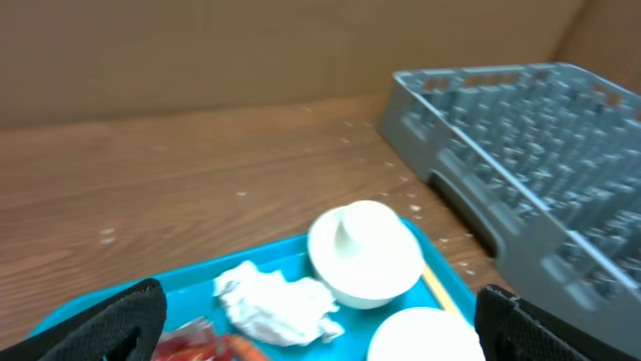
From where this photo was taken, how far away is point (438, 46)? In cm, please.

The depth is 70 centimeters.

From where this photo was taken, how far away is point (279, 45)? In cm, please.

The depth is 55 centimeters.

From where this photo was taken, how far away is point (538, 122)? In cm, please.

The depth is 66 centimeters.

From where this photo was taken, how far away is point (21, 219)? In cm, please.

The depth is 37 centimeters.

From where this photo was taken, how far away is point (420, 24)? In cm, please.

The depth is 64 centimeters.

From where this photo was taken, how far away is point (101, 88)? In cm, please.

The depth is 48 centimeters.

